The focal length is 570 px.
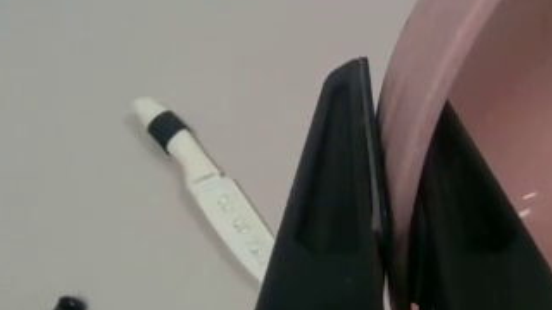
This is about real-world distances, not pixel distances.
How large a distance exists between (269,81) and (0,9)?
25.8 cm

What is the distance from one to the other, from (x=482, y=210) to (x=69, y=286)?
0.300 metres

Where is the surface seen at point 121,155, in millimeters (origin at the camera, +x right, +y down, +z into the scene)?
(-99, 0, 383)

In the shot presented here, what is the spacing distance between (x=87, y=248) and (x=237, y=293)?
3.78 inches

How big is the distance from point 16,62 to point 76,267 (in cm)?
19.5

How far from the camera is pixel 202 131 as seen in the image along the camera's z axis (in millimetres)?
385

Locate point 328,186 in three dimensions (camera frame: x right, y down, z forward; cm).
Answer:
(0.8, 0.5, 8.3)

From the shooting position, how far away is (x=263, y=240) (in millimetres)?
320

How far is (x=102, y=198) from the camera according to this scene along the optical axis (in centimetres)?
36.6

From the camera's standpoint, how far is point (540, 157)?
147mm

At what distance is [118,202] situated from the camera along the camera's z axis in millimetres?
363

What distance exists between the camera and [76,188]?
0.373m

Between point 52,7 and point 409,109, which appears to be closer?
point 409,109

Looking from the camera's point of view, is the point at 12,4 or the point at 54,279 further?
the point at 12,4

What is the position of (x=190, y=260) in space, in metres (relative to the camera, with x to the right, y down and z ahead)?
(-0.047, 0.059, 0.331)

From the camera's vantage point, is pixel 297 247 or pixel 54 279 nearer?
pixel 297 247

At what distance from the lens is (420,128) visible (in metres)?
0.080

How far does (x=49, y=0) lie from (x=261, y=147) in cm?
25.8

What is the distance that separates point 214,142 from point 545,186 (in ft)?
0.839

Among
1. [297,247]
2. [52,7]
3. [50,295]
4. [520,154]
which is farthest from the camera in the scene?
[52,7]

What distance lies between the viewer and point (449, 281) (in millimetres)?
70

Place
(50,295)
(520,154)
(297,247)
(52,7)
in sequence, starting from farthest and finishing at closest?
(52,7) → (50,295) → (520,154) → (297,247)

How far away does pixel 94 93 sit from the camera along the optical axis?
422 mm
